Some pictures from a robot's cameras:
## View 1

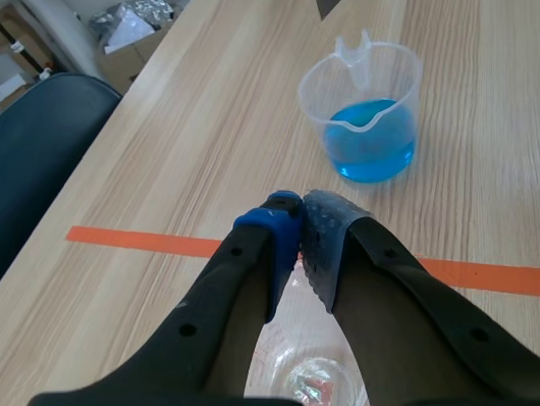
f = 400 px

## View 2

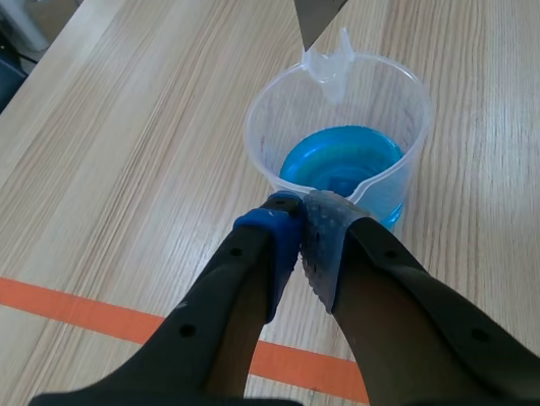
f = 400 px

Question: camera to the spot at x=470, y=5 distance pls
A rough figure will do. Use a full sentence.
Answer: The estimated depth of the spot at x=470, y=5 from the camera is 14 inches.

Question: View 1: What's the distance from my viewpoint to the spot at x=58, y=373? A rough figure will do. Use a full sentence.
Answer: In camera coordinates, the spot at x=58, y=373 has a depth of 14 inches.

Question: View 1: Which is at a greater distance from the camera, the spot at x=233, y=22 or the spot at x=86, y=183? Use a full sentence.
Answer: In terms of distance to the camera, between the spot at x=233, y=22 and the spot at x=86, y=183 the larger belongs to the spot at x=233, y=22.

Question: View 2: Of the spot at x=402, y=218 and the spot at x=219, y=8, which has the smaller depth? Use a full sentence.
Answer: For the spot at x=402, y=218 versus the spot at x=219, y=8, closer to the camera is the spot at x=402, y=218.

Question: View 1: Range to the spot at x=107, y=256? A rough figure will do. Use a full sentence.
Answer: The distance from the camera to the spot at x=107, y=256 is 16 inches.

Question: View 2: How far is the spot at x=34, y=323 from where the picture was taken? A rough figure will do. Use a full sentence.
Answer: Along the camera's viewing axis, the spot at x=34, y=323 is 11 inches out.

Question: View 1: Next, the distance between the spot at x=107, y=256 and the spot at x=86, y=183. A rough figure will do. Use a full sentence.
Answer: The straight-line distance between the spot at x=107, y=256 and the spot at x=86, y=183 is 5 inches.

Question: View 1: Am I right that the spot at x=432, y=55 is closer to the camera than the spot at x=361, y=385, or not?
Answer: nope

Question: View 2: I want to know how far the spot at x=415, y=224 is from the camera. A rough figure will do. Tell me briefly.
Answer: The depth of the spot at x=415, y=224 is 10 inches.

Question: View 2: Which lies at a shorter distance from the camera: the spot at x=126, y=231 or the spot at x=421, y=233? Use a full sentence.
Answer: Depth-wise, of the spot at x=126, y=231 and the spot at x=421, y=233, the nearer is the spot at x=421, y=233.

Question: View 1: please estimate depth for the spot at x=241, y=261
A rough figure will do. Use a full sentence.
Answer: From where the picture was taken, the spot at x=241, y=261 is about 3 inches away.

